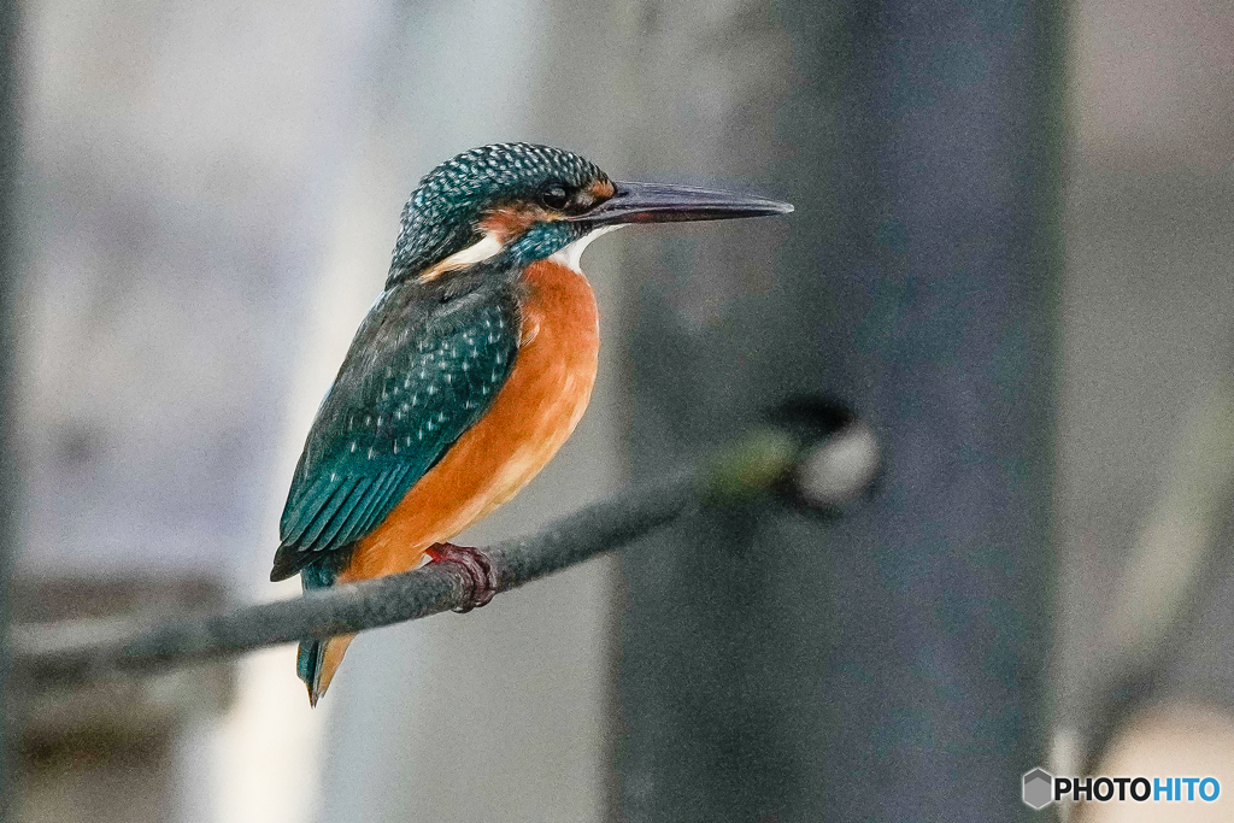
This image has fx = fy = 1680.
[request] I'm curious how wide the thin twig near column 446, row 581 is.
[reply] 0.010 m
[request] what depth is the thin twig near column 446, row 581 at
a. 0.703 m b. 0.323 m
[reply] b
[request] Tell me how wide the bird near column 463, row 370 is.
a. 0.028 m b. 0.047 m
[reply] b
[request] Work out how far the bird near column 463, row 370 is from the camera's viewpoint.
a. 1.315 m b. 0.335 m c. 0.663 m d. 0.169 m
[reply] b
